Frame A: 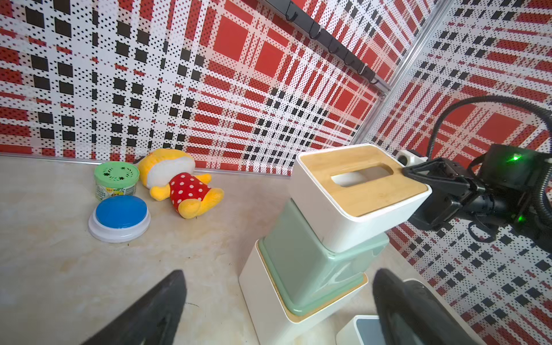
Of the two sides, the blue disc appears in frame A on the left.
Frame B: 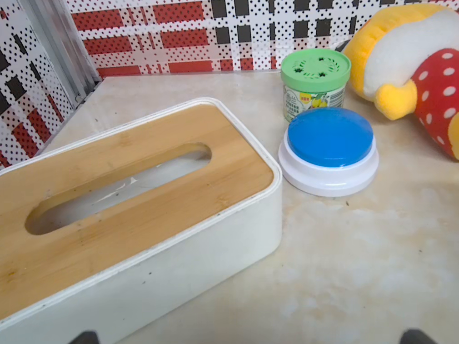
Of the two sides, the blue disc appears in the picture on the right.
